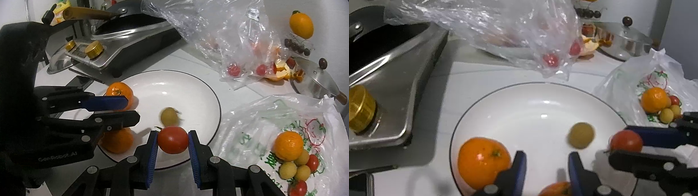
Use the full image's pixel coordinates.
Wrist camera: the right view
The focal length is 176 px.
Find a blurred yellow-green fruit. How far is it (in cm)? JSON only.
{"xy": [581, 135], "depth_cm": 15.9}
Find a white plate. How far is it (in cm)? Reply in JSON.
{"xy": [535, 106], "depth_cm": 21.6}
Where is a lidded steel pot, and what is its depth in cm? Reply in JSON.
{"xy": [624, 40], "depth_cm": 36.1}
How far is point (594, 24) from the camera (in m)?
0.405
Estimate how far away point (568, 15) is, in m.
0.311
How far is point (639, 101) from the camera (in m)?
0.267
